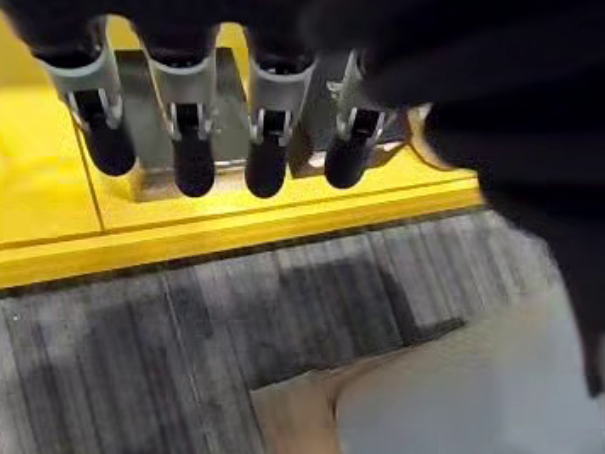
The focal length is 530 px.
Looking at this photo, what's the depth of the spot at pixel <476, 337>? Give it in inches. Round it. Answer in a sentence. I'd say 12 in.
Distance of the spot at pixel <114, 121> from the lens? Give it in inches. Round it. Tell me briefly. Close to 6 in.
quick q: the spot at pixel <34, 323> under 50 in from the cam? yes
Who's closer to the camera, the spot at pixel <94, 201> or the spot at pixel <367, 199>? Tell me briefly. The spot at pixel <94, 201>, it seems.
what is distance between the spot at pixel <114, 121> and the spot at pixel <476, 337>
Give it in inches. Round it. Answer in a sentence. I'd say 9 in.
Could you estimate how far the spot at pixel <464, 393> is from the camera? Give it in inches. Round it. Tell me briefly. Depth: 12 in.
